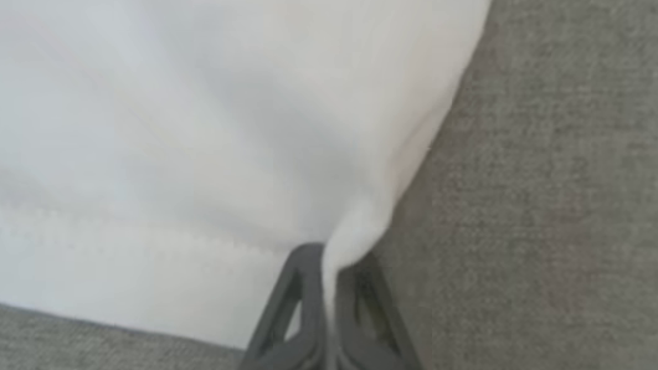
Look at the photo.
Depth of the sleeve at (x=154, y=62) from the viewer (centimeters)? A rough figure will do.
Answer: 10
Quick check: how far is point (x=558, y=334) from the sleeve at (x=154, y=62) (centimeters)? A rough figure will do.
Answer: 8
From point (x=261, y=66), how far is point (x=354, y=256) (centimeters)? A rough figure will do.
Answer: 3
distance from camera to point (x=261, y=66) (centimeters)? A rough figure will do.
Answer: 10
